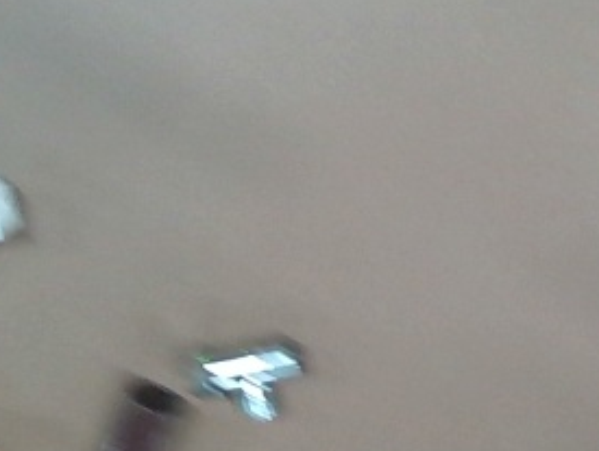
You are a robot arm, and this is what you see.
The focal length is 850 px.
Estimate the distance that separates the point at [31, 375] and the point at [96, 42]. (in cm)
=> I get 19.3 centimeters.
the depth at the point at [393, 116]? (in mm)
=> 438 millimeters from the camera.
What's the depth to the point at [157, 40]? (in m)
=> Its depth is about 0.460 meters.
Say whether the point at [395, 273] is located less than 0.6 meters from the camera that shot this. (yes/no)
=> yes
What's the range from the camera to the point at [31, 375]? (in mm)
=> 510 millimeters from the camera.
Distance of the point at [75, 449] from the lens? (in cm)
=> It's roughly 51.2 centimeters from the lens.
